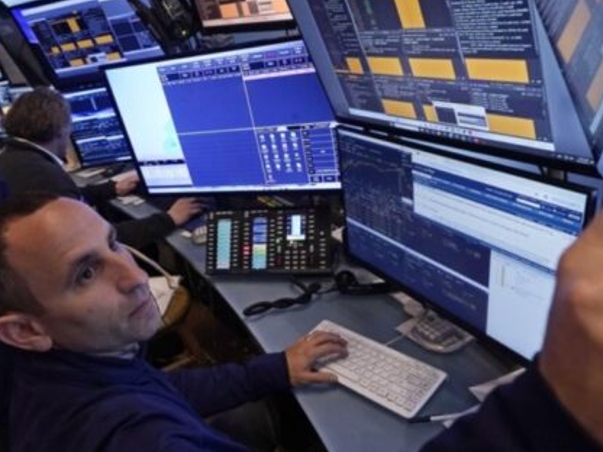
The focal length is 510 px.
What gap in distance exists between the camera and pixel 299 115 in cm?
142

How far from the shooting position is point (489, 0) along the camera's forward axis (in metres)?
0.73

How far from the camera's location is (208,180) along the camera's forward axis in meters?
1.75

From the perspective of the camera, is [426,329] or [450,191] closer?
[450,191]

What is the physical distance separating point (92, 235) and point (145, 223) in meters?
0.91

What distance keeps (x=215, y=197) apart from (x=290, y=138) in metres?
0.46

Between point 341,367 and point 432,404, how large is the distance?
0.64 feet

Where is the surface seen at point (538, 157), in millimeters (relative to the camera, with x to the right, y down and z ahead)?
(375, -109, 850)

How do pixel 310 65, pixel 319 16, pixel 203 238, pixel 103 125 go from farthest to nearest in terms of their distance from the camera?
pixel 103 125, pixel 203 238, pixel 310 65, pixel 319 16

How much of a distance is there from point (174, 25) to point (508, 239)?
1.42 meters

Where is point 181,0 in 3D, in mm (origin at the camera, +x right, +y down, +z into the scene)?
(-415, -775, 1775)

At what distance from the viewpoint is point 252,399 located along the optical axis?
1.16 metres

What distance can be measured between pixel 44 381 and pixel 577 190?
34.8 inches

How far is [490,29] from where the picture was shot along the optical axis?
0.76 meters

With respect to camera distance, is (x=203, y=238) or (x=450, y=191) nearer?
(x=450, y=191)

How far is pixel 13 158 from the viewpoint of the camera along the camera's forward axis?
2113 mm

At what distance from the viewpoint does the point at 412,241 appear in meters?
1.11

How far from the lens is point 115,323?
938mm

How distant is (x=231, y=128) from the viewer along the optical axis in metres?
1.56

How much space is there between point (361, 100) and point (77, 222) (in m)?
0.66

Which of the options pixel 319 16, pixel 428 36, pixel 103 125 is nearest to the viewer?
pixel 428 36

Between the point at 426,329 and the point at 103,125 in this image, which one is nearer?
the point at 426,329

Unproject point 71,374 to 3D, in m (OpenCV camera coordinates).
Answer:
(-0.39, 0.25, 0.83)
